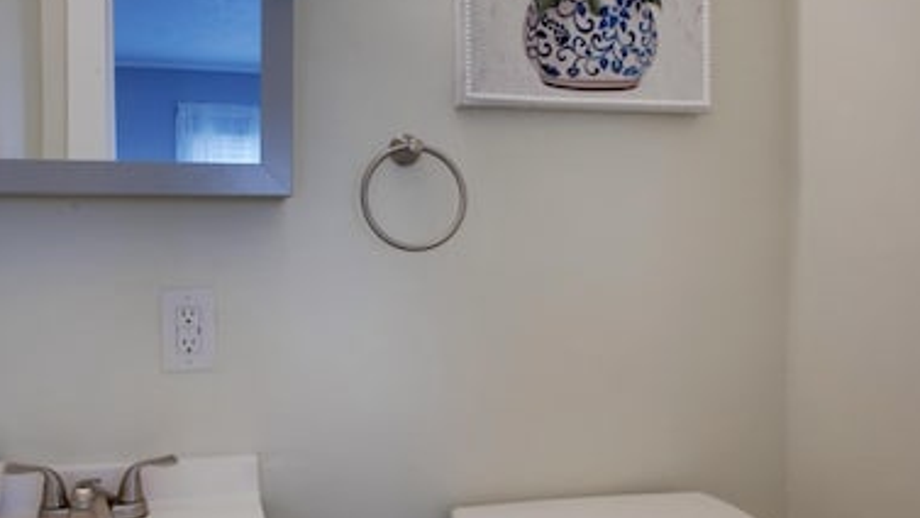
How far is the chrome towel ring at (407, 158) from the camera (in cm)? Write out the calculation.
Edges: (406, 133), (406, 253)
Real size: about 19.1 cm
Size in the image = 253 - 133 = 120 px
Focal length: about 800 px
Depth = focal length * real size / size in the image = 800 * 19.1 / 120 = 127.3 cm
